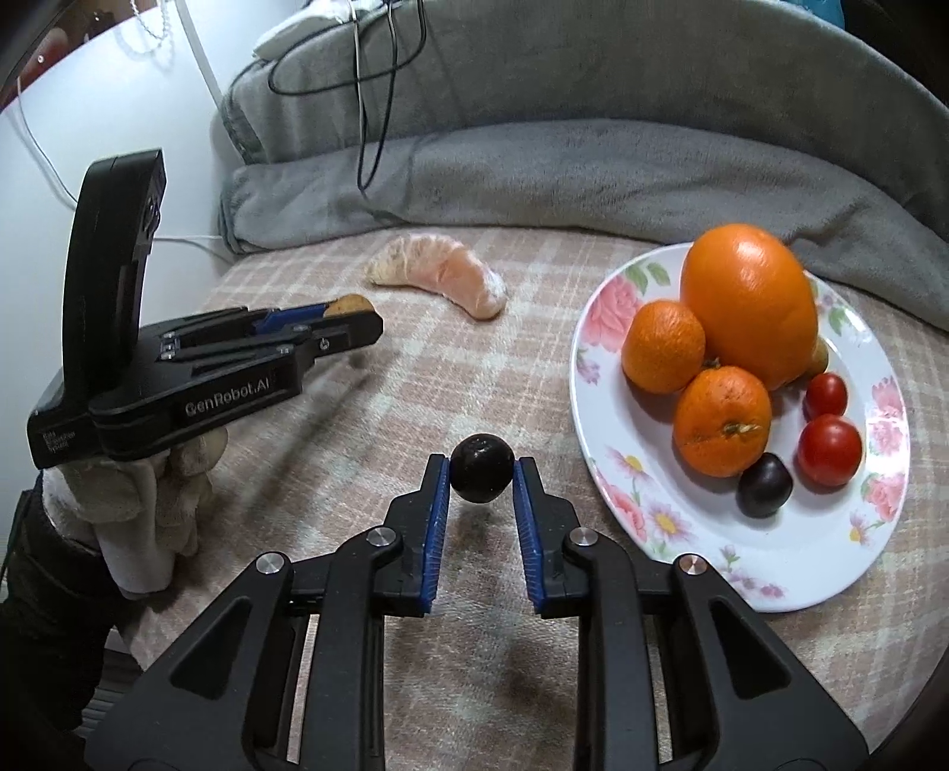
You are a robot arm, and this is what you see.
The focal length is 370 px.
To centre the flowered white ceramic plate at x=647, y=499 in the frame, would a left or right pan of the camera help?
=> Right
Counting pixel columns from the left edge, does the flowered white ceramic plate at x=647, y=499 come after the middle column?
=> Yes
